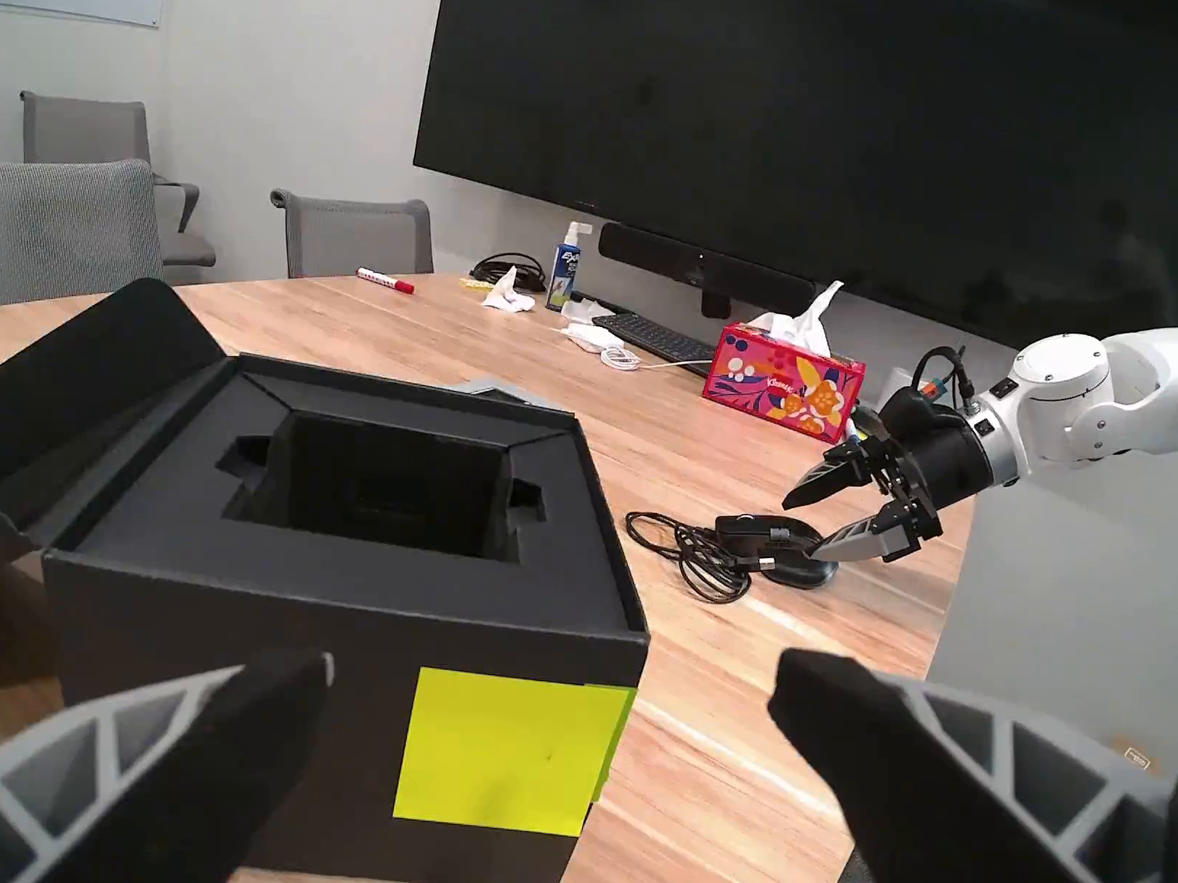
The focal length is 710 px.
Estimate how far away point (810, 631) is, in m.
0.574
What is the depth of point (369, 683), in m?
0.244
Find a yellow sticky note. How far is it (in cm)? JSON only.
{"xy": [499, 743], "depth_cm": 26.1}
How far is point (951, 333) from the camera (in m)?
1.308
